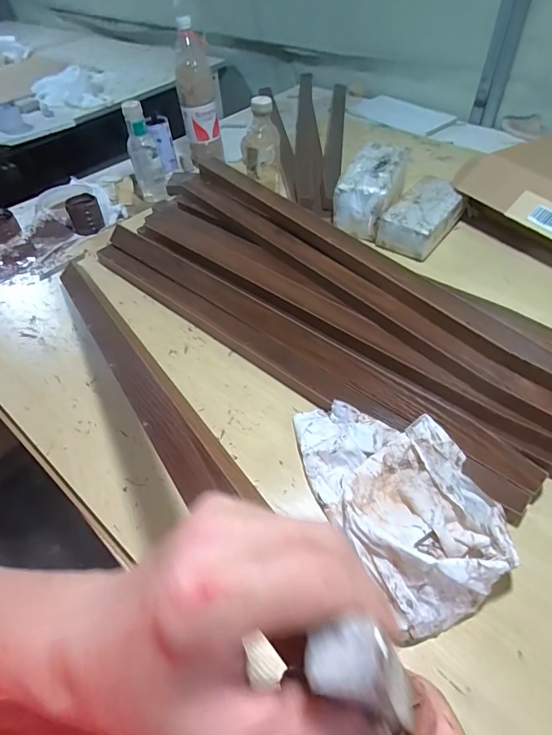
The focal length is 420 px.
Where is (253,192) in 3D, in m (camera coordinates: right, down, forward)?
(-0.045, -0.344, 0.823)

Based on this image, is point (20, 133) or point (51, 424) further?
point (20, 133)

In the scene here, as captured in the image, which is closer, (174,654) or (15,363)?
(174,654)

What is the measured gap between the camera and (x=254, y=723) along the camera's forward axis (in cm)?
13.3

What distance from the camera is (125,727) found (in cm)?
13.7

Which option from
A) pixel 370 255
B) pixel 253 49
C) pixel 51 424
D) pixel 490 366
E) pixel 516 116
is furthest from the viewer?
pixel 253 49

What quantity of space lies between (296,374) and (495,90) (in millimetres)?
1065

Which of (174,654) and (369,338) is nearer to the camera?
(174,654)

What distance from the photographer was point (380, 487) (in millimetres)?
470

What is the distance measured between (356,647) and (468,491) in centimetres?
39.0

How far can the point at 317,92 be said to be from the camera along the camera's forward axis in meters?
1.350

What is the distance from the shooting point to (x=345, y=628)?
0.132m

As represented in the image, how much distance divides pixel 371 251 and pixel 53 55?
7.423 feet

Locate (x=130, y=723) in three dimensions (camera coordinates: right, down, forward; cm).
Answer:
(-4.7, 11.6, 13.7)

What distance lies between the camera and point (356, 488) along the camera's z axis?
1.461 ft

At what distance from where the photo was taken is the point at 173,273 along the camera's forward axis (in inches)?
29.60

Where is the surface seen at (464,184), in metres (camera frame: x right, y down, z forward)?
(0.349, -0.338, 0.774)

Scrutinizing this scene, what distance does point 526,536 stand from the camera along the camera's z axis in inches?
17.93

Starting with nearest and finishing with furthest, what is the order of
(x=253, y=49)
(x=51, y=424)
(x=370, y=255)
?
(x=51, y=424), (x=370, y=255), (x=253, y=49)

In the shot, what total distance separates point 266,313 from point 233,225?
233 millimetres

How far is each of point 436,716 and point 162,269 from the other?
724 millimetres

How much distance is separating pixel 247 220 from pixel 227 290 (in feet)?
0.554

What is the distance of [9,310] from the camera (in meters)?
0.745
